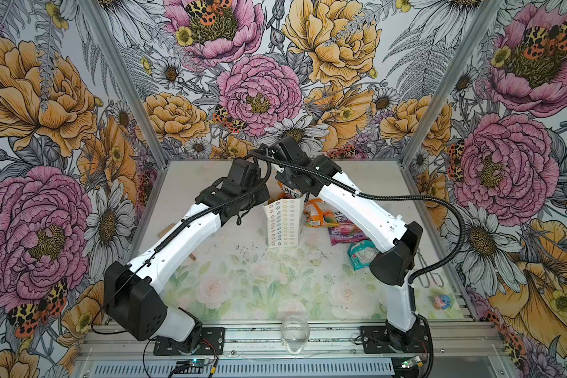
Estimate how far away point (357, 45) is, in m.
0.876
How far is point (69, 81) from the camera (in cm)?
70.3
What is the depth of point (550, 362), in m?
0.627
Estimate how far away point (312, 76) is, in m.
0.957
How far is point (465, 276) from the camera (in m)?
0.898
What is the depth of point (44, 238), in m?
0.629
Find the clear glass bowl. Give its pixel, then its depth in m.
(295, 329), 0.789 m
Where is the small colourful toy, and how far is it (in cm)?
(442, 302), 77.4 cm
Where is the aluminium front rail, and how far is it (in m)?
(342, 350), 0.745 m
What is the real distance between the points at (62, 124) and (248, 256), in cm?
67.7
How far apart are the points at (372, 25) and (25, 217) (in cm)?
109.7
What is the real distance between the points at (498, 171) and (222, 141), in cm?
102.0
